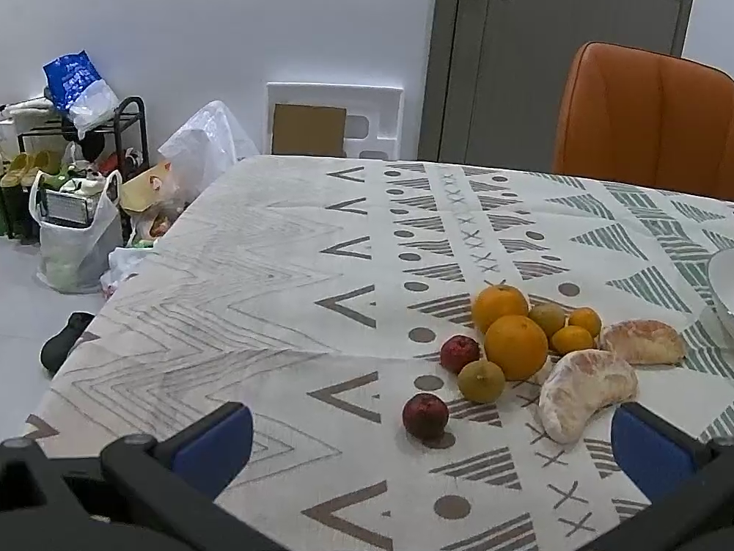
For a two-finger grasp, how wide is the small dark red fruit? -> My estimate is 2.6 cm.
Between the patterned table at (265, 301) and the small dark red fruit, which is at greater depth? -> It's the patterned table.
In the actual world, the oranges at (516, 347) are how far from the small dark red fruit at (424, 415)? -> It's about 7.8 cm.
